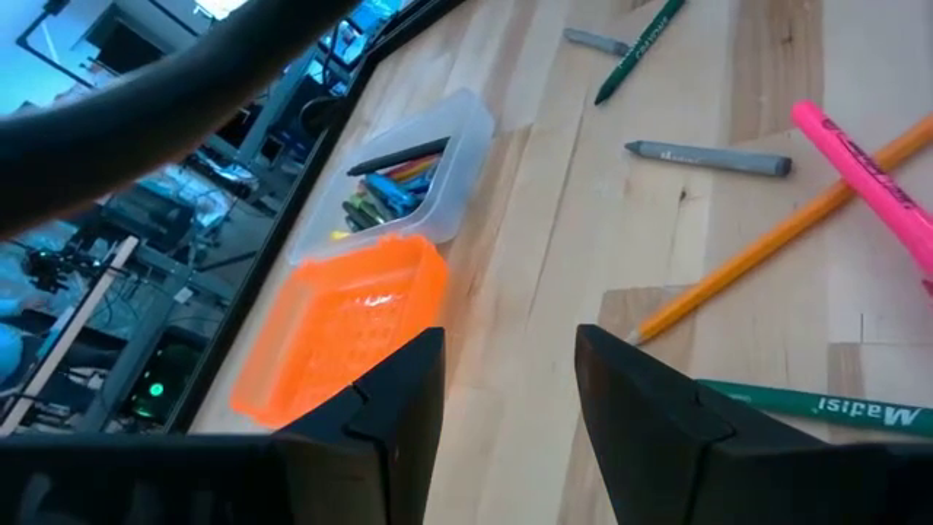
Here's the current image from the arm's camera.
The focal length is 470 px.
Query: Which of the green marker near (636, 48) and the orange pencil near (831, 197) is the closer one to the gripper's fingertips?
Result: orange pencil
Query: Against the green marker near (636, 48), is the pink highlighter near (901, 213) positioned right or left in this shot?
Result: right
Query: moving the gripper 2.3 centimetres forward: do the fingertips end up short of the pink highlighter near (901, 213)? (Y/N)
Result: Y
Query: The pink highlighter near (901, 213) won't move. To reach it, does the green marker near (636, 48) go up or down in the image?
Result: down
